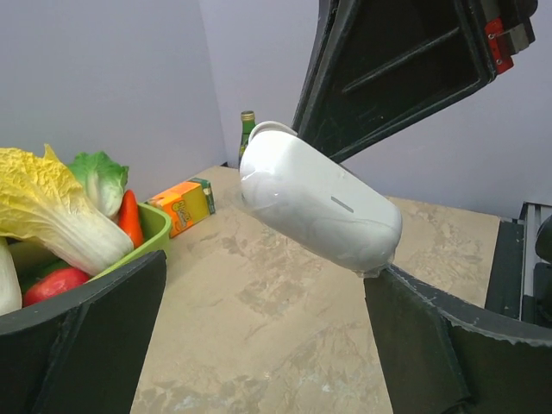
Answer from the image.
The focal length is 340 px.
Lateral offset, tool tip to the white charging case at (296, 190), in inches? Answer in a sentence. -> The lateral offset of the white charging case at (296, 190) from the gripper fingertips is 0.5 inches to the right.
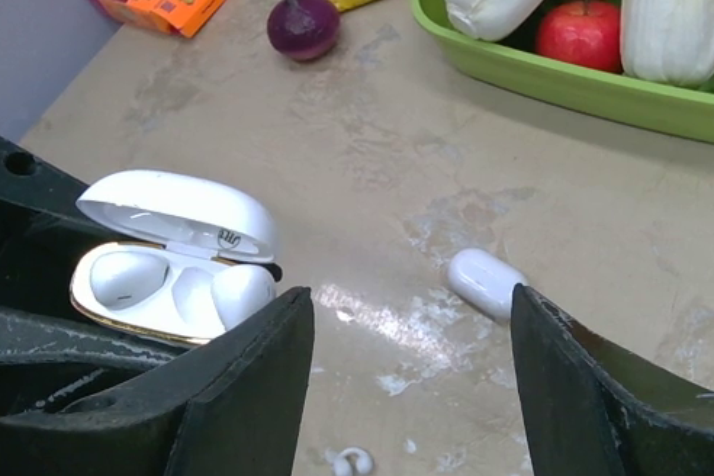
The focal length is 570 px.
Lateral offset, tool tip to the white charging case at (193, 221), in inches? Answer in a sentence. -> The lateral offset of the white charging case at (193, 221) from the gripper fingertips is 2.0 inches to the left.
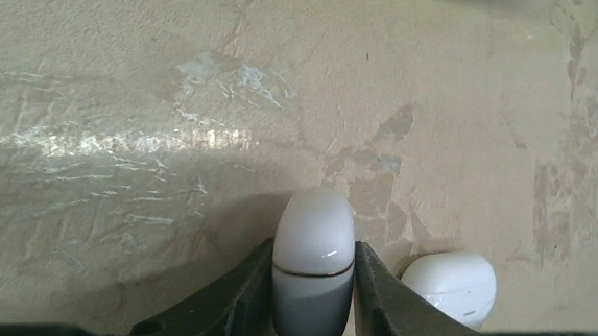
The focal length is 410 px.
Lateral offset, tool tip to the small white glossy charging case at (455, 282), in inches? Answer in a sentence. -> The lateral offset of the small white glossy charging case at (455, 282) from the gripper fingertips is 2.5 inches to the right.
